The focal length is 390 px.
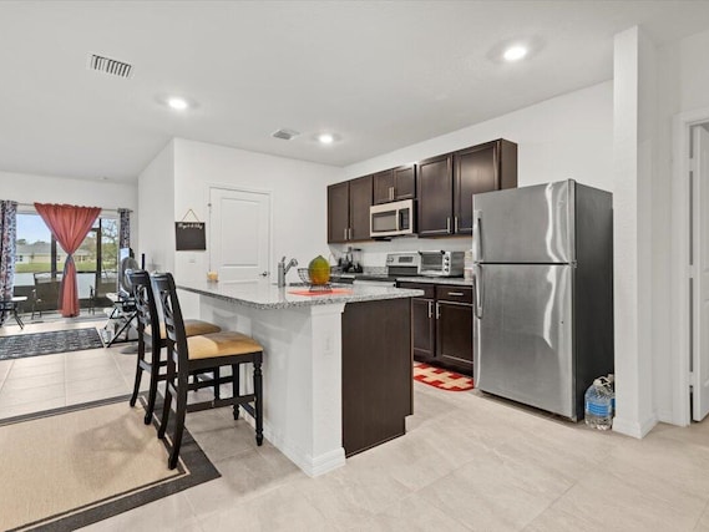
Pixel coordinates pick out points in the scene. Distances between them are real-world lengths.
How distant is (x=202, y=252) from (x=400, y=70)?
3.19 m

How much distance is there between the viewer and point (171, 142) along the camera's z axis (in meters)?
4.79

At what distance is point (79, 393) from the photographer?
3305mm

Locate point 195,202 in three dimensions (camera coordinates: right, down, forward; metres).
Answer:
(-1.95, -0.78, 4.80)

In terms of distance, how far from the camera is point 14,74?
3095 millimetres

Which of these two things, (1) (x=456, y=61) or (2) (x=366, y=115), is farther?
(2) (x=366, y=115)

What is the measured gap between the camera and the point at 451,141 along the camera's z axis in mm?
4619

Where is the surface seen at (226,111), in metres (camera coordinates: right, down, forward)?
(-1.27, -1.54, 3.90)

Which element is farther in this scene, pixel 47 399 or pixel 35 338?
pixel 35 338

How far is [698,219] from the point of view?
2.68 m

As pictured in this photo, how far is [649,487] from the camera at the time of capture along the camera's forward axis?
75.7 inches

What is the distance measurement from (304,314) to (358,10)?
183cm

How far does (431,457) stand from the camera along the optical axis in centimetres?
221

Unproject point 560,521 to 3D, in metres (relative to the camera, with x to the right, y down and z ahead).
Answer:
(0.88, 1.09, 1.67)

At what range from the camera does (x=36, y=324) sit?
6727mm

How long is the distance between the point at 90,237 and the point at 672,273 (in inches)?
350

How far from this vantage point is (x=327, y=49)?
2.77 meters

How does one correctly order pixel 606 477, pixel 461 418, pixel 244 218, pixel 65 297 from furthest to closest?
pixel 65 297, pixel 244 218, pixel 461 418, pixel 606 477

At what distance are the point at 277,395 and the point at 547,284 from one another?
1976mm

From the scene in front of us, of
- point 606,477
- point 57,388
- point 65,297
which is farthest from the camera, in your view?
point 65,297

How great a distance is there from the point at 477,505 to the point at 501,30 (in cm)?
276

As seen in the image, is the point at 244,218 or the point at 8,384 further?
the point at 244,218

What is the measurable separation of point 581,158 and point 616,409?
2095 mm
